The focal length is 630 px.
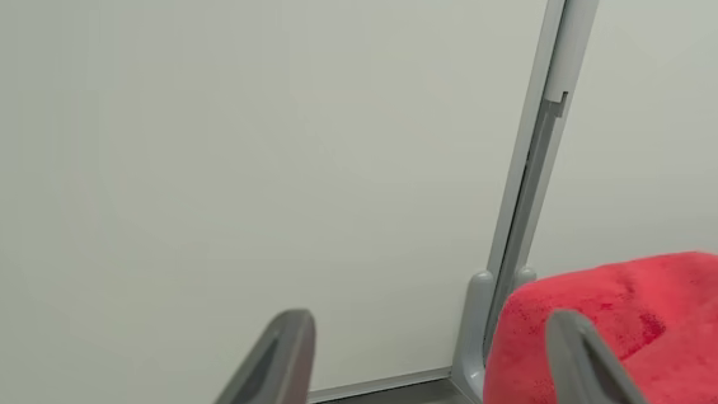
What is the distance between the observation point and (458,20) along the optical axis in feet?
2.366

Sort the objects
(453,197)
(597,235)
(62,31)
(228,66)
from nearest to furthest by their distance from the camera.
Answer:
(62,31) < (228,66) < (453,197) < (597,235)

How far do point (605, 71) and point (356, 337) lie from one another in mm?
488

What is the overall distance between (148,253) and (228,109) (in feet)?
0.562

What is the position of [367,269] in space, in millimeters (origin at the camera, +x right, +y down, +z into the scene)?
(13, 86, 794)

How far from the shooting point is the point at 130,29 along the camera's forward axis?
0.606 meters

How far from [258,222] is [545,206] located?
16.09 inches

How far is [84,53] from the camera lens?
599 mm

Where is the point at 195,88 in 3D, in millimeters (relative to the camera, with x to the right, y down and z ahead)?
(-153, -107, 643)

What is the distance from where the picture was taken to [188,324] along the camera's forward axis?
2.387ft

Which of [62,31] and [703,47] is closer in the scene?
[62,31]

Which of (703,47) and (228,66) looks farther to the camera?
(703,47)

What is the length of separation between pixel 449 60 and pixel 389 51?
0.077 m

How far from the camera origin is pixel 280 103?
0.679 metres

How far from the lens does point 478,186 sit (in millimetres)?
816

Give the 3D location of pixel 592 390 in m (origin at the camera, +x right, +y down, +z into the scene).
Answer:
(0.029, 0.023, 0.071)

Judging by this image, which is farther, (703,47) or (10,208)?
(703,47)

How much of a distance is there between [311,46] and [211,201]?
7.54 inches

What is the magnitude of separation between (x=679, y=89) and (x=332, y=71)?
53.0 cm

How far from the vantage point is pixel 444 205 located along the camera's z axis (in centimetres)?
80.5

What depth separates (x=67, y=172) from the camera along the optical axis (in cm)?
62.7

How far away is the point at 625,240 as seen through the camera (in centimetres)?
96.2

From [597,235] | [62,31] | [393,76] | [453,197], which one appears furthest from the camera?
[597,235]
